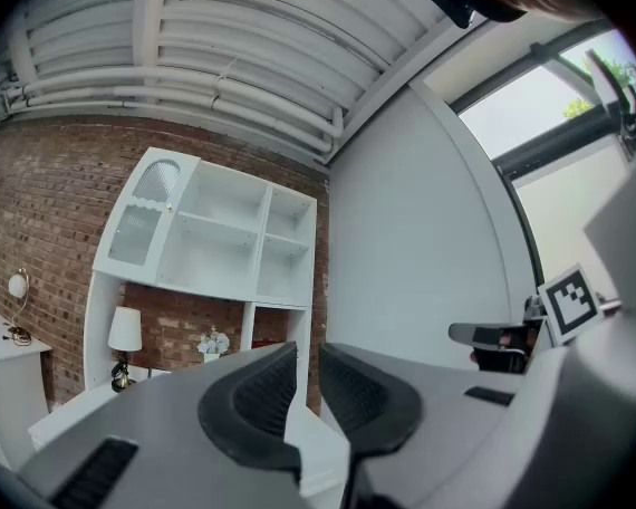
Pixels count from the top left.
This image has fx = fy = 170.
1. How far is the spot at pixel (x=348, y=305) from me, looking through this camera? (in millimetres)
Roughly 1055 millimetres
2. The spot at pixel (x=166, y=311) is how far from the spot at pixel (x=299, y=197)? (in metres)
Roughly 1.008 metres
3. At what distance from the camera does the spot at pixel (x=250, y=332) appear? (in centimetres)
Roughly 64.0 centimetres
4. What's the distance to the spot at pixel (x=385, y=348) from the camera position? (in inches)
Roughly 30.1 inches
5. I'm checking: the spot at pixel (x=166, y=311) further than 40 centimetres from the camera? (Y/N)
Y
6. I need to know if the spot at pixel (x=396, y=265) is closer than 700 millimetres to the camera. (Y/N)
N
